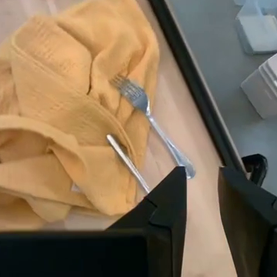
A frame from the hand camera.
<question>Distance from the jaw tips to the fork seen at (149,115) along the approach axis?</question>
<answer>27.0 cm</answer>
<question>Does the fork seen at (149,115) lie on the left-hand or right-hand side of the gripper?</question>
<answer>left</answer>
